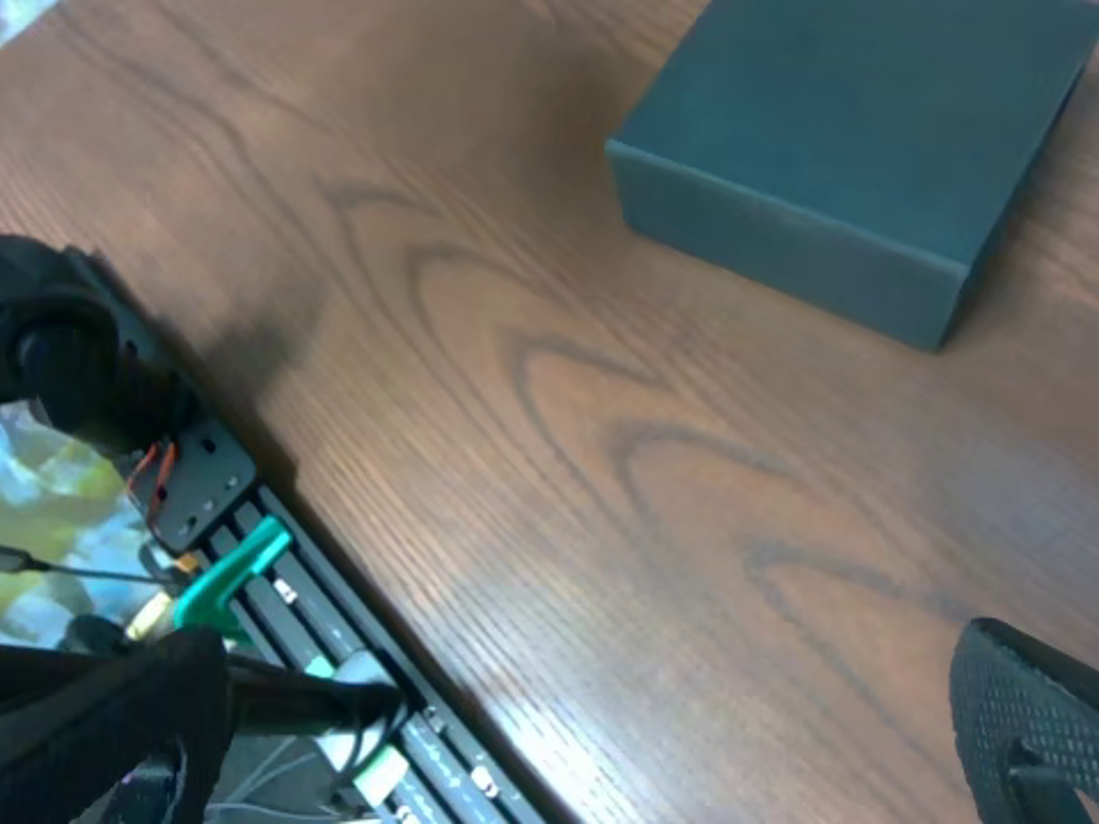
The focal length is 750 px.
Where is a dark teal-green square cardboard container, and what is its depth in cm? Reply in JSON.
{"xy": [823, 149], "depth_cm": 37.4}
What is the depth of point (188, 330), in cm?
53.9
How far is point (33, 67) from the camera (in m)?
0.723
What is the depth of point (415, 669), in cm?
38.4
